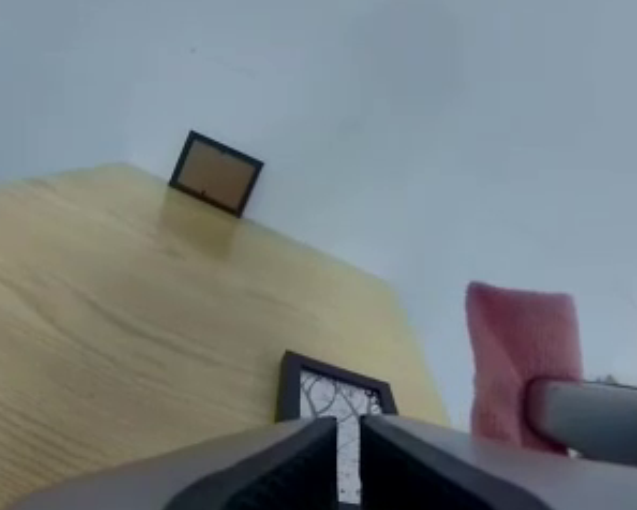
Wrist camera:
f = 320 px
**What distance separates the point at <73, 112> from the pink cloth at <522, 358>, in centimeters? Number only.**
79.7

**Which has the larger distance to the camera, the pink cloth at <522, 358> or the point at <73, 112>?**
point at <73, 112>

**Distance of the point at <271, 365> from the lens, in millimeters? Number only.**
284

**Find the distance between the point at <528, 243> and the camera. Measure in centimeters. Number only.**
62.1

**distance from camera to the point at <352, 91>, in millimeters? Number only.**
537

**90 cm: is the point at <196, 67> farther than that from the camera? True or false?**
false

